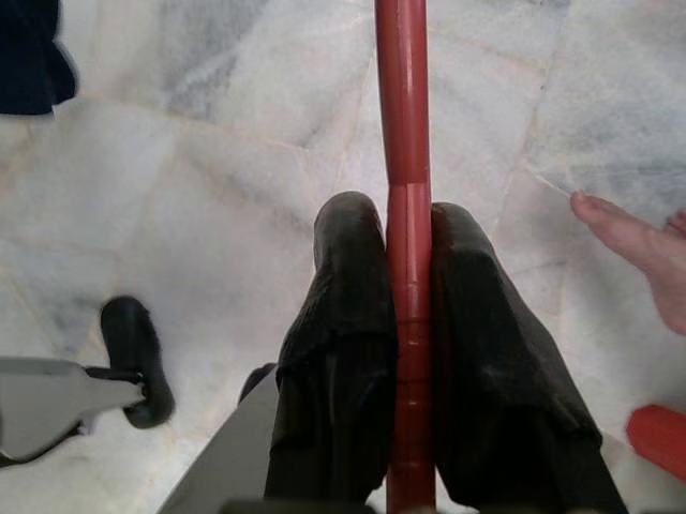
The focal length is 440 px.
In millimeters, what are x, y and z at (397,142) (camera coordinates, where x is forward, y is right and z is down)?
(79, 9, -20)

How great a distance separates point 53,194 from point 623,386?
88.9 centimetres

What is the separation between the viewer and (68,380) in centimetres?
42.9

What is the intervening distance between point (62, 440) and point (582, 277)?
0.694 m

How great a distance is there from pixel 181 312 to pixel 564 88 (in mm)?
661

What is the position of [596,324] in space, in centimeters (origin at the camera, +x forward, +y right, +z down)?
(65.0, 37.8, 11.4)

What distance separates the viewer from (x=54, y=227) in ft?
2.009

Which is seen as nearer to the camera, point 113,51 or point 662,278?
point 662,278

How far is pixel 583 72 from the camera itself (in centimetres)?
66.1

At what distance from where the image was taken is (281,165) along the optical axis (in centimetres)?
62.7

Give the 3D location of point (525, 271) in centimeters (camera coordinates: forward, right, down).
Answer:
(64.9, 27.0, 3.2)

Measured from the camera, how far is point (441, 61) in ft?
2.120

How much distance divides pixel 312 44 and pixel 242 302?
0.395m

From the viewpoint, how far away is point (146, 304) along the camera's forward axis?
2.012ft

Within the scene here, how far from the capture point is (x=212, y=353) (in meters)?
0.613

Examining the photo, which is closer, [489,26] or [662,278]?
[662,278]

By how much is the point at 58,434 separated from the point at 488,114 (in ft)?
2.176

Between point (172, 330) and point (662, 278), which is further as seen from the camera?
point (172, 330)

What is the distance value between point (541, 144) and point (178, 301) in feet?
1.920

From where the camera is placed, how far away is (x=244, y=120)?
63.0 centimetres

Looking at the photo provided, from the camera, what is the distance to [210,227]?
2.034ft
